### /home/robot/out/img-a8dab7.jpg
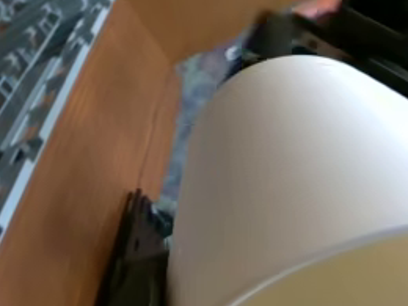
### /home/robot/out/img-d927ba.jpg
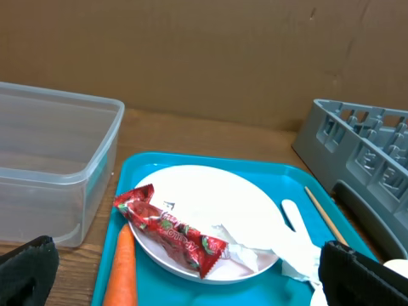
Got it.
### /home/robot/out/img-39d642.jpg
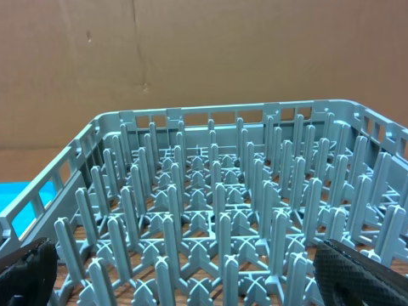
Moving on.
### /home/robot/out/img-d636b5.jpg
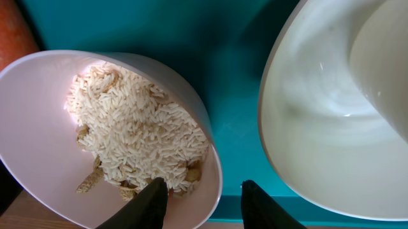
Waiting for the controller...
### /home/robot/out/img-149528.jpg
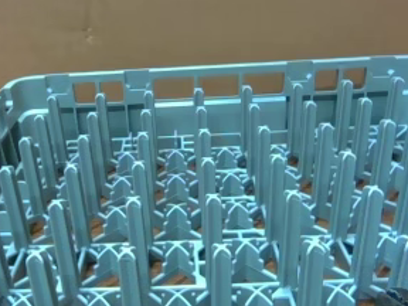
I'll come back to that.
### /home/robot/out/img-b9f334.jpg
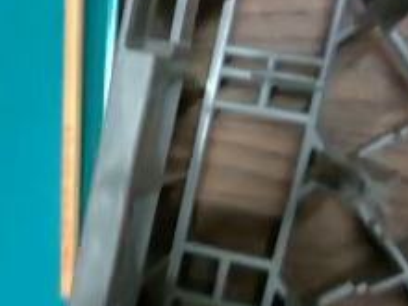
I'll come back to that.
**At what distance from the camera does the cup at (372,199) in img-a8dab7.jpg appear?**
Approx. 6.4 cm

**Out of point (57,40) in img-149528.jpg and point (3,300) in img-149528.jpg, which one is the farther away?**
Point (57,40) in img-149528.jpg

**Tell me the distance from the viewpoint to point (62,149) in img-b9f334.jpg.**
Approx. 24.2 cm

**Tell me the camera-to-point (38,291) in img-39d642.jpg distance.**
Approx. 8.1 cm

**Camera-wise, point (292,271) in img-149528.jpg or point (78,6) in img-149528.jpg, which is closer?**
Point (292,271) in img-149528.jpg

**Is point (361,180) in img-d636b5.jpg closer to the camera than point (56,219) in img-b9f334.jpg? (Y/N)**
Y

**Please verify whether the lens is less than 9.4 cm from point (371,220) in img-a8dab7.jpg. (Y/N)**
Y

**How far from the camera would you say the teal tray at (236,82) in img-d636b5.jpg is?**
Approx. 12.1 cm

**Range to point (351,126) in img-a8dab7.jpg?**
Approx. 8.4 cm

